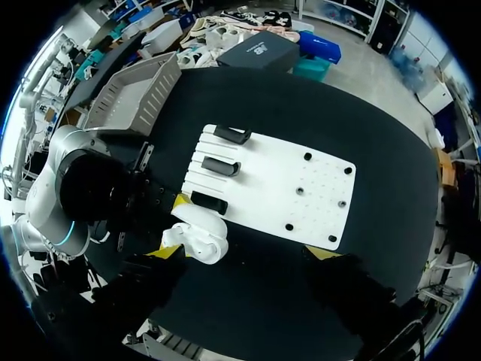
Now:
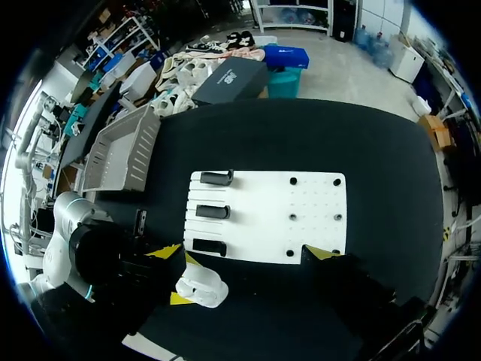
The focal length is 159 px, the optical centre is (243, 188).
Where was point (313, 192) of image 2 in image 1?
[324, 172]
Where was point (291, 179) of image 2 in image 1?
[306, 154]
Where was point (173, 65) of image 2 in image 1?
[204, 26]
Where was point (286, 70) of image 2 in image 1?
[316, 59]
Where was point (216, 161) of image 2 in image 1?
[232, 119]
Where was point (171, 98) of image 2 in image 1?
[195, 56]
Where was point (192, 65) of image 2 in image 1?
[224, 30]
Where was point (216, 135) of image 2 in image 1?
[238, 95]
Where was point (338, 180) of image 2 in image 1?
[349, 169]
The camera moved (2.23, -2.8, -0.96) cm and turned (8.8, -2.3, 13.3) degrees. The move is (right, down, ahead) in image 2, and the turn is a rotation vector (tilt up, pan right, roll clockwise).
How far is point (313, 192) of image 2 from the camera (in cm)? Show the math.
Same point in image 1: (324, 172)
Lens distortion: too large to triangulate
Estimated depth ≈ 25.3 cm
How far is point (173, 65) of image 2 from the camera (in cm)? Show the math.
Same point in image 1: (204, 26)
Lens distortion: too large to triangulate
Estimated depth ≈ 68.1 cm
